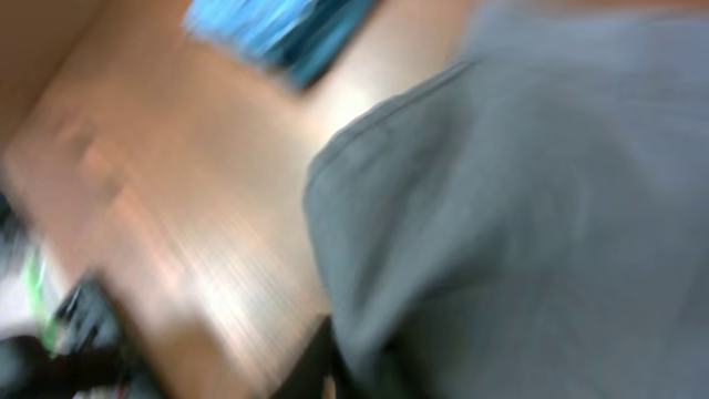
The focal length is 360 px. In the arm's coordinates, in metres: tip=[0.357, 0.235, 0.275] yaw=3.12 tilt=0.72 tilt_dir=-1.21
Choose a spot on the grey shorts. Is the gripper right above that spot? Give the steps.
Grey shorts: pixel (510, 200)
Going straight down, the gripper lands at: (440, 296)
Offset right in the image ~ 0.070 m
Offset up in the image ~ 0.092 m
Image right, in the arm's axes = (cos(yaw), sin(yaw)) = (cos(3.12), sin(3.12)) = (-1.000, 0.022)
Image up, in the arm's axes = (-sin(yaw), cos(yaw)) = (-0.022, -1.000)
Move = offset right * image right + offset up * image up = 0.070 * (-1.000, 0.022) + 0.092 * (-0.022, -1.000) = (-0.072, -0.090) m
Target = tip + move = (0.357, 0.235) + (-0.072, -0.090) = (0.285, 0.145) m
Distance to move = sqrt((-0.072)**2 + (-0.090)**2) = 0.115 m
Lined up (within 0.02 m)? 0.115 >= 0.02, so no
